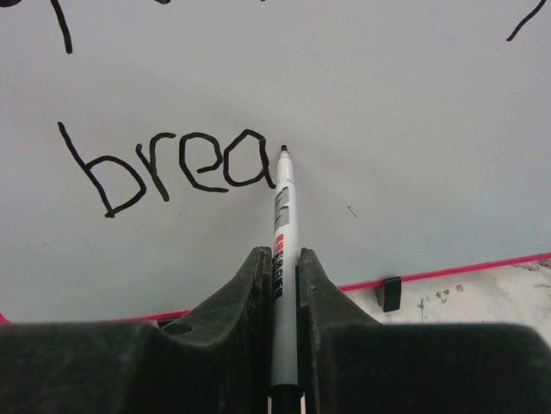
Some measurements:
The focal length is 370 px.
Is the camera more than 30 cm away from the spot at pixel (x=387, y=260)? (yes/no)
No
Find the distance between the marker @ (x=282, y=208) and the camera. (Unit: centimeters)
~16.3 cm
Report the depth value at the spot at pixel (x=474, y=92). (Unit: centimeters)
~19.2 cm
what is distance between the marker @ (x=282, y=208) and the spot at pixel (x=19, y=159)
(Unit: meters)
~0.139 m
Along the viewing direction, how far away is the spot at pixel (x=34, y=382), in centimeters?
~3.1 cm
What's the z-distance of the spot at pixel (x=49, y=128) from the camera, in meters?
~0.189 m
